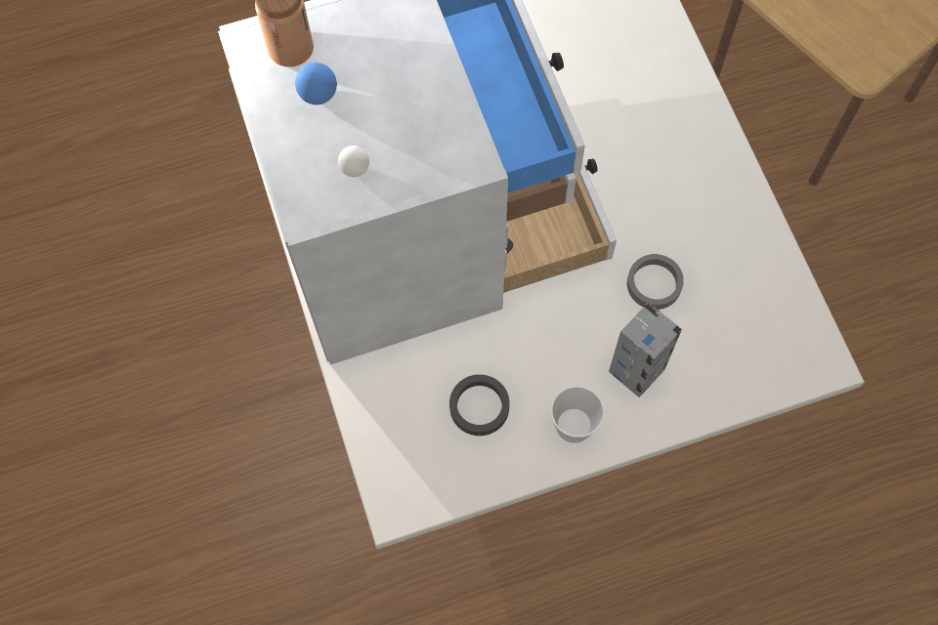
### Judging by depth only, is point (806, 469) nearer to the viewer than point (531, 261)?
No.

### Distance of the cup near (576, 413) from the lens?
Roughly 2.05 m.

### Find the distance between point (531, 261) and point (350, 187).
They're about 0.55 m apart.

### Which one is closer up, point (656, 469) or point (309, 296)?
It's point (309, 296).

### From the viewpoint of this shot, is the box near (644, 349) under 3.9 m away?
Yes.

